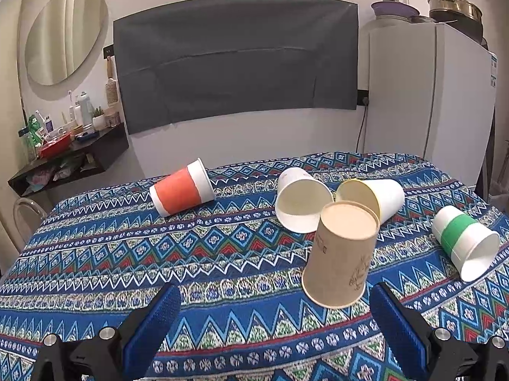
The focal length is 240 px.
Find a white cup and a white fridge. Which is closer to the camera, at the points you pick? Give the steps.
White cup: at (303, 196), depth: about 29.8 cm
White fridge: at (431, 78), depth: about 60.9 cm
Comparison: 29.8 < 60.9
Closer: white cup
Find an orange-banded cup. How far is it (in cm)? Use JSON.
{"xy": [189, 188], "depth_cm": 32.2}
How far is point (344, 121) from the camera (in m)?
1.120
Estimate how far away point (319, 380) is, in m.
0.155
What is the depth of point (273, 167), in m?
0.486
